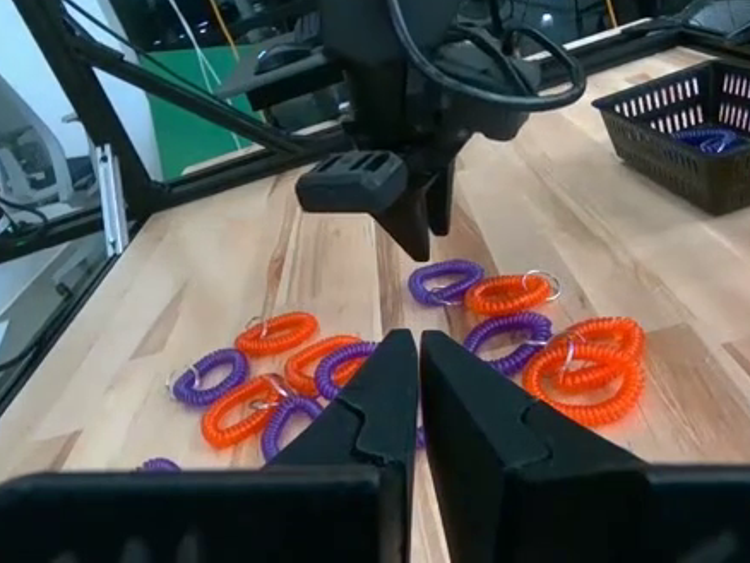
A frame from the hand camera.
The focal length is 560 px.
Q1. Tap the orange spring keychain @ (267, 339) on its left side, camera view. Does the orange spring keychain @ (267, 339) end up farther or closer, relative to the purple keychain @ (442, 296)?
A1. closer

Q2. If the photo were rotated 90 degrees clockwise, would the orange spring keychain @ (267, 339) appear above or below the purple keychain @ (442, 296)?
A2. above

